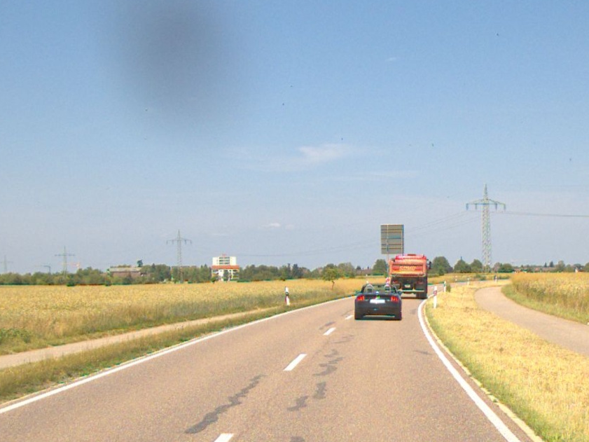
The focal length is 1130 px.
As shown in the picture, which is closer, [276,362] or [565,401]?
[565,401]

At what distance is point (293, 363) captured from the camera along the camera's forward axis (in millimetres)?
20463

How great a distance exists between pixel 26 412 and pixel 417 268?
65583 mm

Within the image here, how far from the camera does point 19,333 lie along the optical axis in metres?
38.7

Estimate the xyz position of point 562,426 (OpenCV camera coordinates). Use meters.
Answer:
(2.75, 2.01, 11.36)

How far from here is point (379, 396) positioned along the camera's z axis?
14.8 metres

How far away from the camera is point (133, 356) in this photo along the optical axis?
22380 millimetres

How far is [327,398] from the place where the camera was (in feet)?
47.4

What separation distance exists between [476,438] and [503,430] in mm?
714

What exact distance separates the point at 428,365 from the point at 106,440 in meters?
10.3

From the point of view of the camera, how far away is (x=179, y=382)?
16.7 m

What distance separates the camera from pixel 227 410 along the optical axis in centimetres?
1314

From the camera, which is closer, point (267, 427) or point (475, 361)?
point (267, 427)

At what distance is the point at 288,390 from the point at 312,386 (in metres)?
0.70

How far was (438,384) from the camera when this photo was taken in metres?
16.7

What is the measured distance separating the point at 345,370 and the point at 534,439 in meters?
8.04

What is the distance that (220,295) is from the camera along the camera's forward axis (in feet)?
259

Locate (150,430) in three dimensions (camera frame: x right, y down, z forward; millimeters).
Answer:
(-1454, 2020, 11494)

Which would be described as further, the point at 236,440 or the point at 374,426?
the point at 374,426

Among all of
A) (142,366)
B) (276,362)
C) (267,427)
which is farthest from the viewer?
(276,362)

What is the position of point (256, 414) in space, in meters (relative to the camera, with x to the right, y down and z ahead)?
(-0.43, 2.09, 12.78)

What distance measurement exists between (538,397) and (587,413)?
1824 mm

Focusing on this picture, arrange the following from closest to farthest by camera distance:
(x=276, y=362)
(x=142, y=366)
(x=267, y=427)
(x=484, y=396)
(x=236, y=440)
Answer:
(x=236, y=440)
(x=267, y=427)
(x=484, y=396)
(x=142, y=366)
(x=276, y=362)
